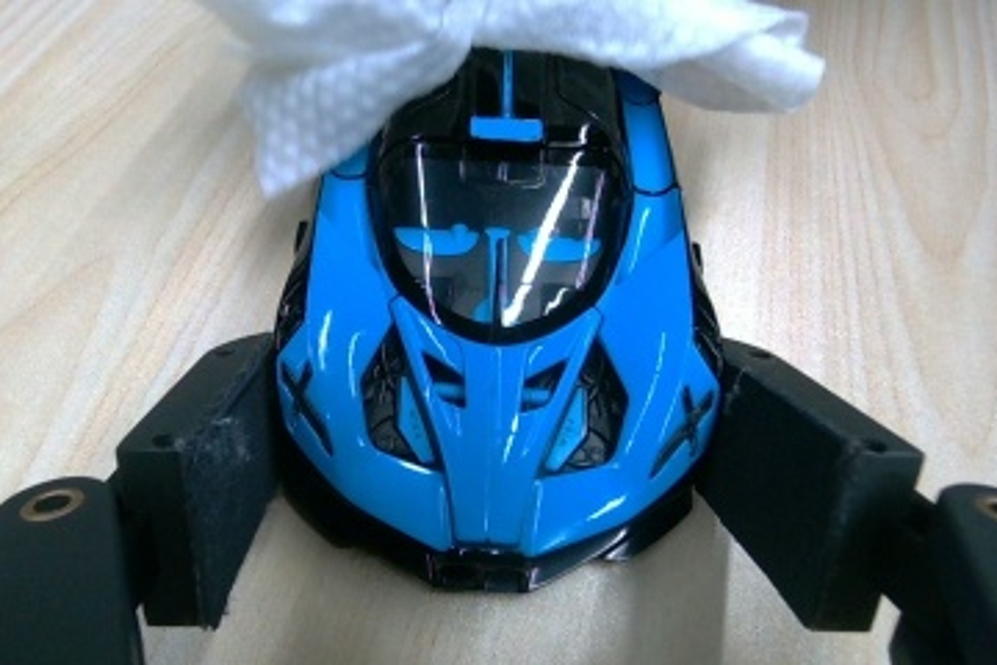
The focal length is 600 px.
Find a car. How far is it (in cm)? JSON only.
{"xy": [499, 356], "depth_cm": 7.8}
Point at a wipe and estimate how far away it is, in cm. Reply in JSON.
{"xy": [344, 56], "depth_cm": 8.5}
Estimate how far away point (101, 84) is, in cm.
15.2
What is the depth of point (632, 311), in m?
0.081
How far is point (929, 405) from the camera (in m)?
0.108
